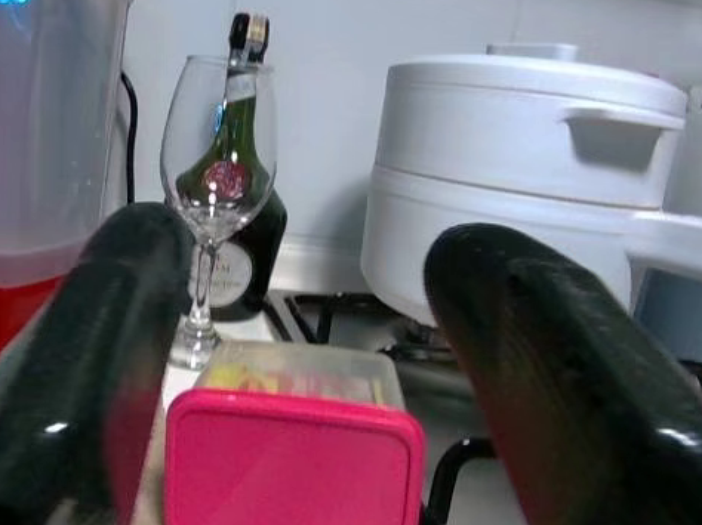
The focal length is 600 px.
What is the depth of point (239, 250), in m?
0.45
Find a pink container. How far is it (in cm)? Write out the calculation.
Position in the image: (292, 463)
Endpoints: (165, 445), (425, 445)
Span in the image = 425 − 165 = 260 px
Actual span ≈ 9.1 cm
Distance from the camera = focal length × actual span ÷ span in the image = 600 × 9.1 ÷ 260 = 21.0 cm
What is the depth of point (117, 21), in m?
0.40
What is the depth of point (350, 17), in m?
0.57
